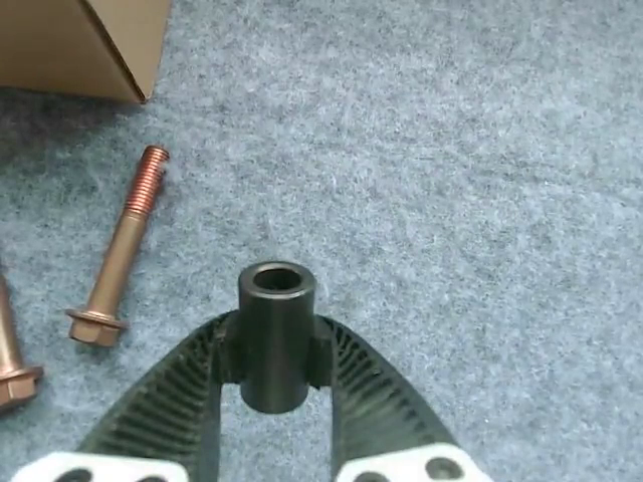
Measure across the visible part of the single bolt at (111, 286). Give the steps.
True size ≈ 6.2 cm
Endpoints: (84, 343), (160, 185)
Size in the image = √((160 - 84)² + (343 - 185)²) = 175 px
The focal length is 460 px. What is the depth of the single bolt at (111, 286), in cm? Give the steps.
Distance from the camera = focal length · true size / size in the image = 460 · 6.2 / 175 = 16.3 cm
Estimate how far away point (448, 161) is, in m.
0.19
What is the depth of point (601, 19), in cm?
20.5
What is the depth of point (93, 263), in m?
0.17
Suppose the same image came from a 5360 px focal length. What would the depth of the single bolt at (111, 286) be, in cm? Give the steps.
Distance from the camera = focal length · true size / size in the image = 5360 · 6.2 / 175 = 189.9 cm
